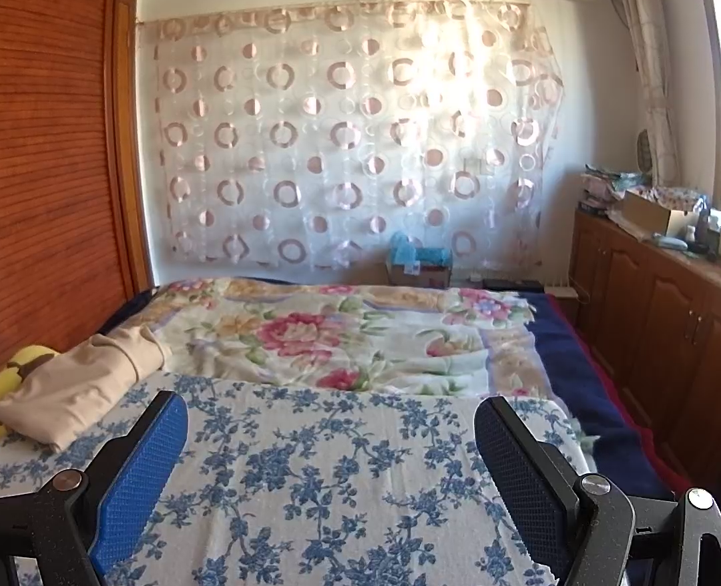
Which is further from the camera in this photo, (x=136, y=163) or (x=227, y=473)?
(x=136, y=163)

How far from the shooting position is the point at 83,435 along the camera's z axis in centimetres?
38.8

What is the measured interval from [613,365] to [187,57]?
2691 mm

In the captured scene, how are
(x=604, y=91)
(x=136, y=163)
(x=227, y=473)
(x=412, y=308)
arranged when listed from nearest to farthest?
(x=227, y=473)
(x=412, y=308)
(x=604, y=91)
(x=136, y=163)

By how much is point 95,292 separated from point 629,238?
208.3 centimetres

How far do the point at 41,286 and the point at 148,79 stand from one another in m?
1.63

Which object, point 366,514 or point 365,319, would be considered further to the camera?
point 365,319

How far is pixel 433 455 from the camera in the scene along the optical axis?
0.39 m

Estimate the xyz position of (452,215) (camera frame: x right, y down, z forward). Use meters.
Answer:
(0.488, -0.401, 2.098)

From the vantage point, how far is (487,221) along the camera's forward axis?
6.814 ft

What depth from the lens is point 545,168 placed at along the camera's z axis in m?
1.97

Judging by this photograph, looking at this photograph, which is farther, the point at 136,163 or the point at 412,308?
the point at 136,163

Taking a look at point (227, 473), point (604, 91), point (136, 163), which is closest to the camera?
point (227, 473)

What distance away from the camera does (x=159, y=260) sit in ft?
7.56

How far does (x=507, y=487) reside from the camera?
0.09 m

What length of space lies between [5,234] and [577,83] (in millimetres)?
2528

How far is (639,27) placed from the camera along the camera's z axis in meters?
1.35

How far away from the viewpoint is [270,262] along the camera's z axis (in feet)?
7.41

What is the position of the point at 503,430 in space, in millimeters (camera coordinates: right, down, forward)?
(38, 36, 99)

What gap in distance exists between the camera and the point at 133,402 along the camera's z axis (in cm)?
45.8

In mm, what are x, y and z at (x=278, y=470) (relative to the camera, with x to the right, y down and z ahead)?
(-79, 176, 374)

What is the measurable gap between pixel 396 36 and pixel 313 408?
1.97 meters

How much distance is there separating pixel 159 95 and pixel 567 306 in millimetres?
2553
